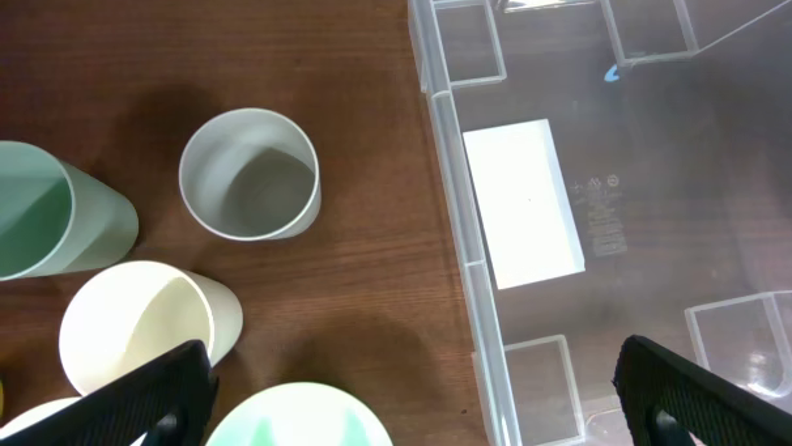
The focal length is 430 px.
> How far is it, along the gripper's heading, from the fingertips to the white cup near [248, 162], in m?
0.214 m
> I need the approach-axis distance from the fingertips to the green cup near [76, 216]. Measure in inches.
5.3 in
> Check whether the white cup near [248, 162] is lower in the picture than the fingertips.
No
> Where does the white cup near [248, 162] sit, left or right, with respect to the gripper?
Left
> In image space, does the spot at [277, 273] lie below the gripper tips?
No
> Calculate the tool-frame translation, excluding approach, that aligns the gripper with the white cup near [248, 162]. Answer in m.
0.121 m to the left, 0.029 m down
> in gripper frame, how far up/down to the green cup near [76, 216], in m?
0.031 m down
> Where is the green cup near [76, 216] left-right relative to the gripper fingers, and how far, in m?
0.187 m to the left
